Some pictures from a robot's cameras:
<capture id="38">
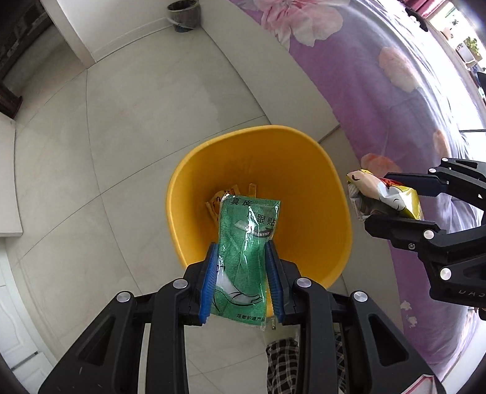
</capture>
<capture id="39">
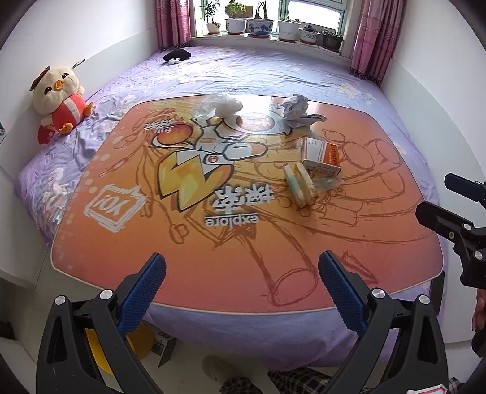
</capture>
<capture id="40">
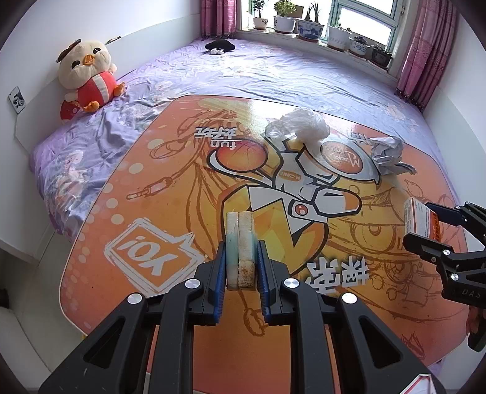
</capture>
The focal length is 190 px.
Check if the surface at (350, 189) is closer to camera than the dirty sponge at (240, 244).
no
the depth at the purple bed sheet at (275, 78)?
91.6 centimeters
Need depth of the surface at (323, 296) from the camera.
7.2 centimeters
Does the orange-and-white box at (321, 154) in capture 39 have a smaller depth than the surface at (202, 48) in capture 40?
yes
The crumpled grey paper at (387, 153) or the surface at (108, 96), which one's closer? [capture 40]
the crumpled grey paper at (387, 153)
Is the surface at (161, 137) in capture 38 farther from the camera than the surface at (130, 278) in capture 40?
yes
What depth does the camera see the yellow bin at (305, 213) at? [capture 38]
33.1 centimeters
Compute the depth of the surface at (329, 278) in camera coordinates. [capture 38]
20.7 centimeters
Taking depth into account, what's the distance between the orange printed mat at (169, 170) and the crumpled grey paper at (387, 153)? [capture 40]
27.2 centimeters
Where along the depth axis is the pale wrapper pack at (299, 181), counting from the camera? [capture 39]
19.7 centimeters
